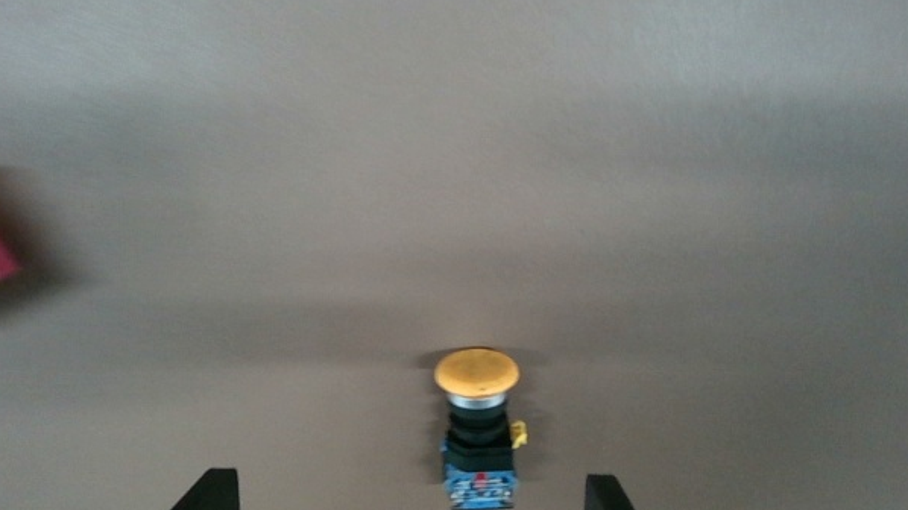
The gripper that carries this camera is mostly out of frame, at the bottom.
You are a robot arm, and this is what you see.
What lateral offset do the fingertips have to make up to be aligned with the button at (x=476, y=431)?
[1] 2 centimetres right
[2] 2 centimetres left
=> 1
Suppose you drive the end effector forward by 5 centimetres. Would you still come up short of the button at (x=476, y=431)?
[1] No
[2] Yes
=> 2
